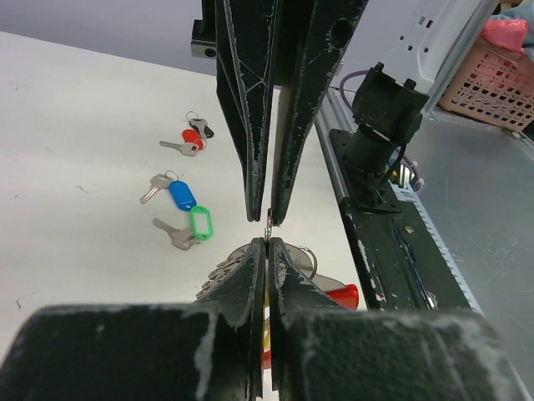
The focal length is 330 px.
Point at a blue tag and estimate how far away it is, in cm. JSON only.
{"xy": [182, 195], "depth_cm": 37.5}
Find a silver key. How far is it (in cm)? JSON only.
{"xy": [160, 181], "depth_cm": 38.8}
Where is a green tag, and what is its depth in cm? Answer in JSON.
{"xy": [201, 217], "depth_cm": 35.8}
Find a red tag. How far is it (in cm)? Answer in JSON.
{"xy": [189, 135], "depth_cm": 46.5}
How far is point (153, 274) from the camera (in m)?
0.298
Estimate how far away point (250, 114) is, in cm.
12.4
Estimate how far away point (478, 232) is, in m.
0.464
